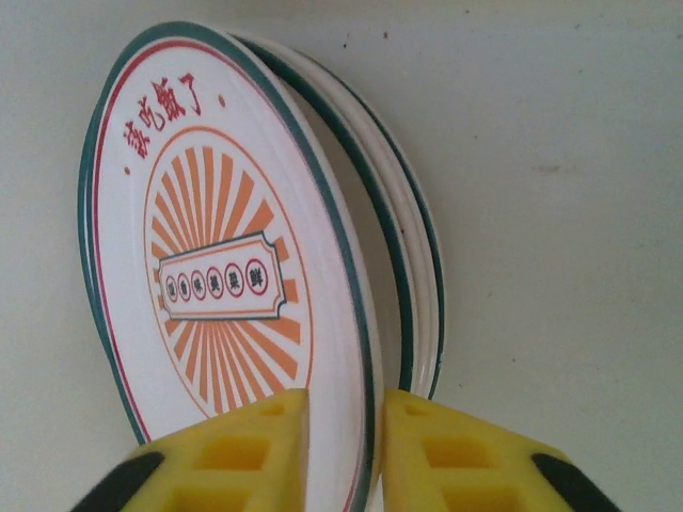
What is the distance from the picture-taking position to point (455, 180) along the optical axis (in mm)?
127

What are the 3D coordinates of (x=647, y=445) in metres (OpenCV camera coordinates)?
(0.081, 0.052, 0.111)

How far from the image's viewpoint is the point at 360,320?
0.278 ft

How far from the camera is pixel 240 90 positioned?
0.10 meters

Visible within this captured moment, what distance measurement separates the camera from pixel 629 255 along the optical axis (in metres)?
0.10

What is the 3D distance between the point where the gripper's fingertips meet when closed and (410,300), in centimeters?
2.9

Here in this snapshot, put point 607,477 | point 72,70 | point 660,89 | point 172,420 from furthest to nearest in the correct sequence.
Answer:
point 72,70 → point 172,420 → point 607,477 → point 660,89

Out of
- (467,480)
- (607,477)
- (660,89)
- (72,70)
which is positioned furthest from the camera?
(72,70)

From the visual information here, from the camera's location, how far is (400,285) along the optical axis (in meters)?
0.10

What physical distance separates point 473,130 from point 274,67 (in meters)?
0.06

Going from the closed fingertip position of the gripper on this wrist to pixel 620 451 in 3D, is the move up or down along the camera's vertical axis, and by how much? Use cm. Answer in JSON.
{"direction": "down", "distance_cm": 2.0}

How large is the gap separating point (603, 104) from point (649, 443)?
0.09 m

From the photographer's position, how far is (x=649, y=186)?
0.10 meters

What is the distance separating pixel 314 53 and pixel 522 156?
0.08m

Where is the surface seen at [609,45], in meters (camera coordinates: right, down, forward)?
(0.062, -0.049, 0.098)

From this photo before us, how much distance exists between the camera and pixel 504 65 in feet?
0.37

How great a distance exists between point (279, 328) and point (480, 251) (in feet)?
0.21

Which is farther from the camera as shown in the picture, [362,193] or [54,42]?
[54,42]

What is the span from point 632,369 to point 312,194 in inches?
3.77

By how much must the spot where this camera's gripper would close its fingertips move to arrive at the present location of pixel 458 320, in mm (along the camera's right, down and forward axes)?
(36, -13, 42)

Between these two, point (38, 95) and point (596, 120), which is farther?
point (38, 95)

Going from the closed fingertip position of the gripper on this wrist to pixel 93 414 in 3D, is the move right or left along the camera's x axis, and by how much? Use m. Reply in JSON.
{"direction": "left", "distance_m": 0.148}

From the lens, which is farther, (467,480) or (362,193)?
(362,193)

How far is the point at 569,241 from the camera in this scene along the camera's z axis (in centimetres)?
11.2

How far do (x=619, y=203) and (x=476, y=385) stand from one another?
2.73 inches

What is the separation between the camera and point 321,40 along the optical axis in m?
0.15

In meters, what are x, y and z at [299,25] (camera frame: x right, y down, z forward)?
(-0.017, -0.083, 0.151)
